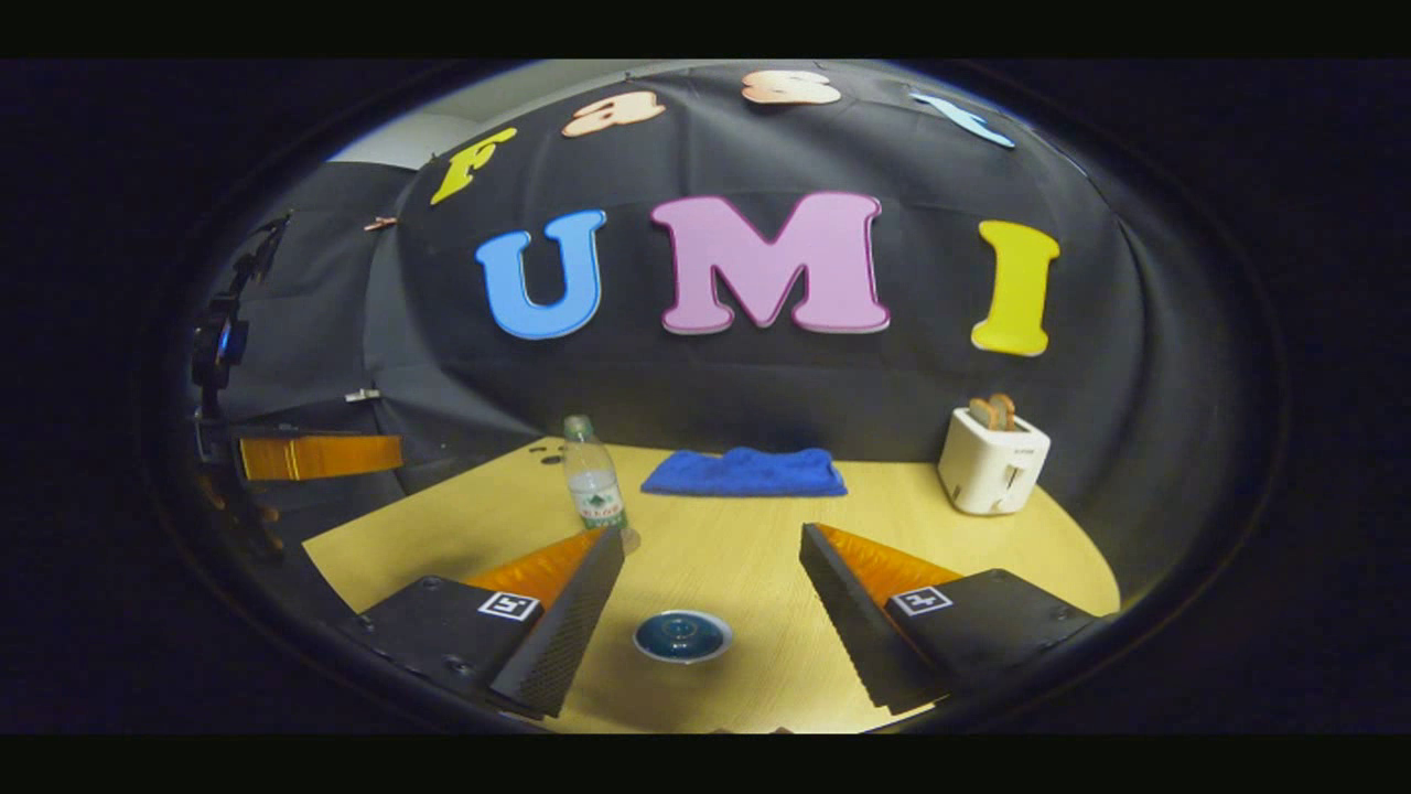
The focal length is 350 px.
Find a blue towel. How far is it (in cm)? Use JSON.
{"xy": [752, 472], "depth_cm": 60.9}
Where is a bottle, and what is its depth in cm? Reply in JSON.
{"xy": [590, 472], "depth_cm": 38.5}
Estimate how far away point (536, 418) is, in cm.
80.2
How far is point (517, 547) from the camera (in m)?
0.439
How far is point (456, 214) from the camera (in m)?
0.590
